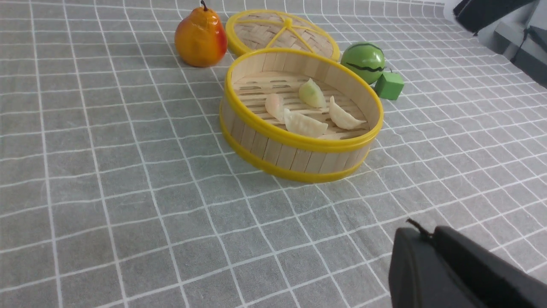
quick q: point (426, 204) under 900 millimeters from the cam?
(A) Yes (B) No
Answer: A
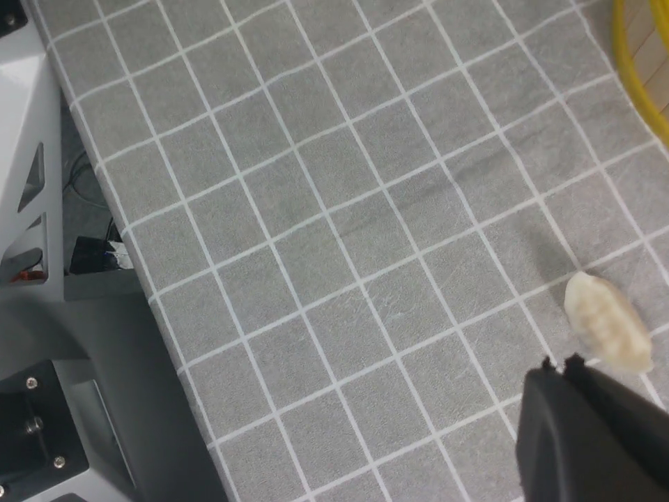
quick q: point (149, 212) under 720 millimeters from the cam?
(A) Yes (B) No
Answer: A
